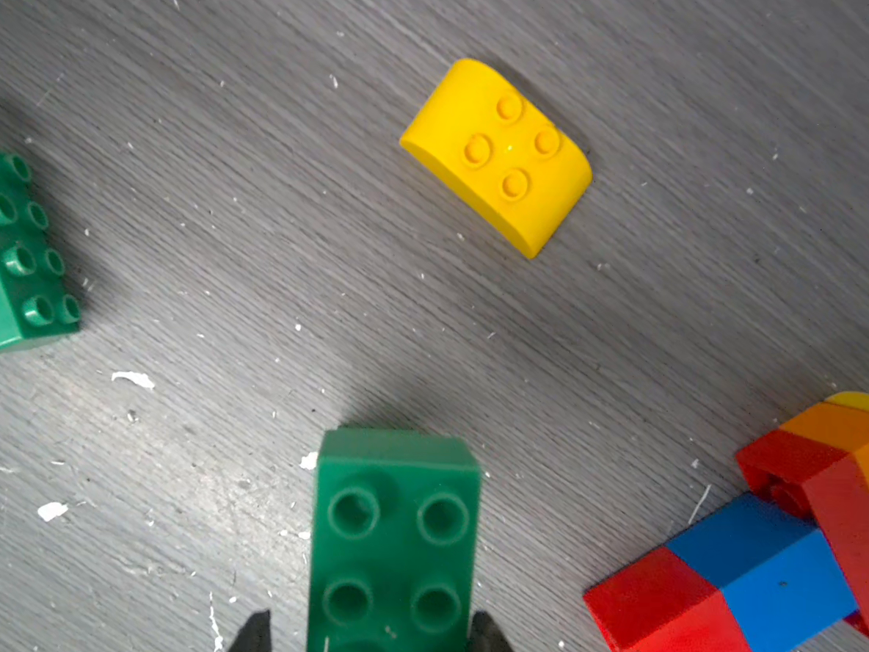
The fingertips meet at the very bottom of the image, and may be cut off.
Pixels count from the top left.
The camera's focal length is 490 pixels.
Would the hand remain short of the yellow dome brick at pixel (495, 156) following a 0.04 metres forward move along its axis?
Yes.

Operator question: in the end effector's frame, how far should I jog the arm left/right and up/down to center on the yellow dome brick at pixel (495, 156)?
In the gripper frame, pointing the fingers straight at the yellow dome brick at pixel (495, 156) calls for a shift of 3.6 centimetres to the right and 7.0 centimetres up.

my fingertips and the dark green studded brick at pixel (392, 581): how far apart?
The dark green studded brick at pixel (392, 581) sits 1.5 centimetres from the gripper's fingertips.

